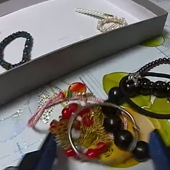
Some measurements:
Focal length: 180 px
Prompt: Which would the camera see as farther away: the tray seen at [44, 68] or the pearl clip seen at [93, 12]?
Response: pearl clip

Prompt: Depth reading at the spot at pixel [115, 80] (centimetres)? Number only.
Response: 17.8

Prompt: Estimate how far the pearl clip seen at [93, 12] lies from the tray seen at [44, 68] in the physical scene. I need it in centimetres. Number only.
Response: 14.4

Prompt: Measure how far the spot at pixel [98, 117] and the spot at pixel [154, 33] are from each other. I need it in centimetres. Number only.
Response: 14.7

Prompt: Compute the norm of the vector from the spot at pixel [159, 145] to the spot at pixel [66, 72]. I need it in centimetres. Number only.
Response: 11.3

